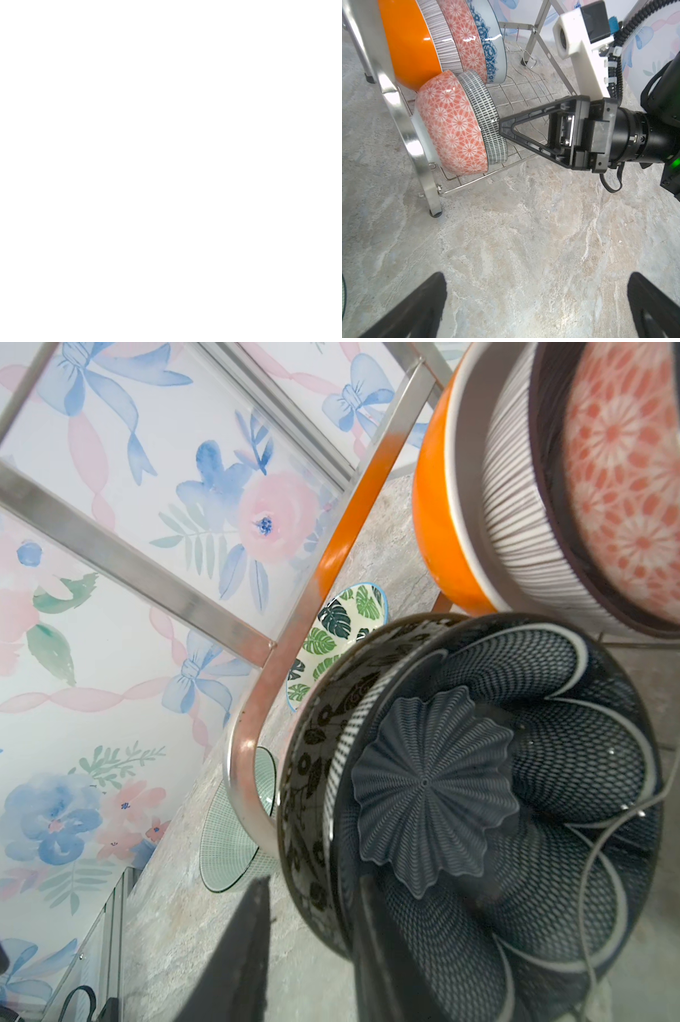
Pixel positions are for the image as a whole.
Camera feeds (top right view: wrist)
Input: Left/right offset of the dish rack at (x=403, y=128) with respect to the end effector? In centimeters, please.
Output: From here, 10.8cm to the left.
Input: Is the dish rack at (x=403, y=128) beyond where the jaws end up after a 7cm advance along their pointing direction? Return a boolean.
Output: True
